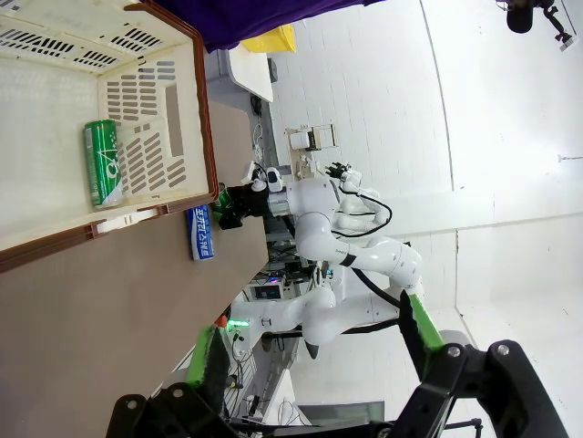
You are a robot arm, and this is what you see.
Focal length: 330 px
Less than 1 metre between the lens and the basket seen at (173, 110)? yes
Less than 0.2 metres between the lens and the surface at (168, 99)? no
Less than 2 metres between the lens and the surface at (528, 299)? no
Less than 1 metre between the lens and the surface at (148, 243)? yes
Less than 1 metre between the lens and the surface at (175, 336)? yes
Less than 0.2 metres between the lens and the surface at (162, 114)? no
